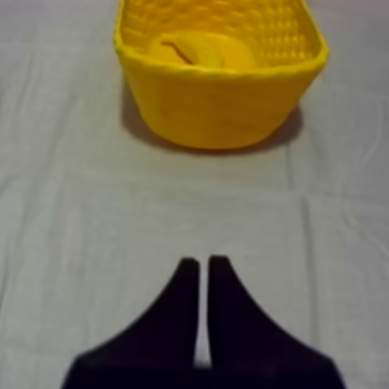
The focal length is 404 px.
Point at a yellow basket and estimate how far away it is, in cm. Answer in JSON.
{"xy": [218, 97], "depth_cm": 29.7}
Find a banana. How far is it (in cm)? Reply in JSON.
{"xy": [202, 49], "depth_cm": 44.6}
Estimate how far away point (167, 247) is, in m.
0.306
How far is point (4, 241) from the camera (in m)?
0.284
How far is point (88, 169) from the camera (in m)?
0.336
